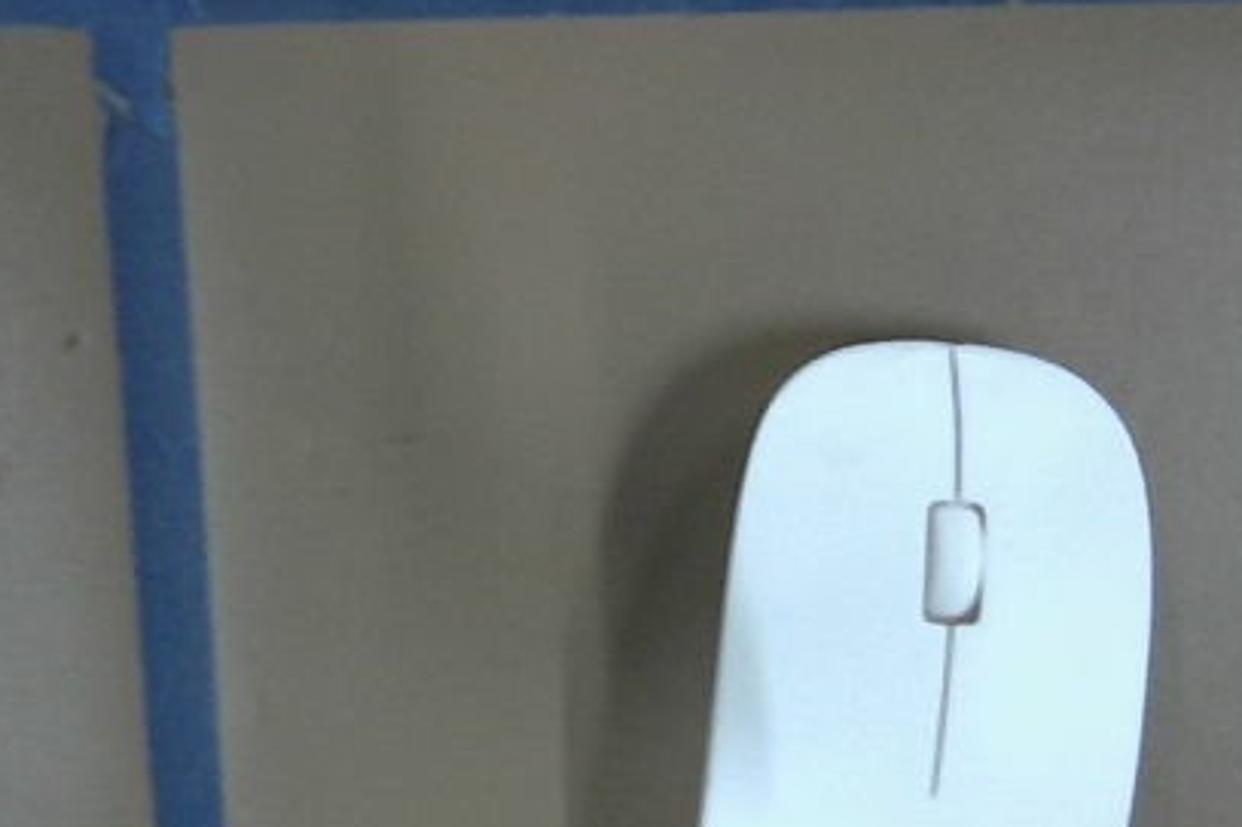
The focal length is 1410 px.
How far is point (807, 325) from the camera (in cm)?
19.4
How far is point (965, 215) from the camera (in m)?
0.193
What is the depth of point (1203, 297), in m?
0.197
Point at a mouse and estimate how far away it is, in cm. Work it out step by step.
Location: (941, 559)
Endpoints: (711, 705), (1136, 753)
Apparent size = sqrt((1136 - 711)^2 + (753 - 705)^2) = 428 px
Actual size ≈ 5.6 cm
Depth = focal length * actual size / apparent size = 1410 * 5.6 / 428 = 18.4 cm
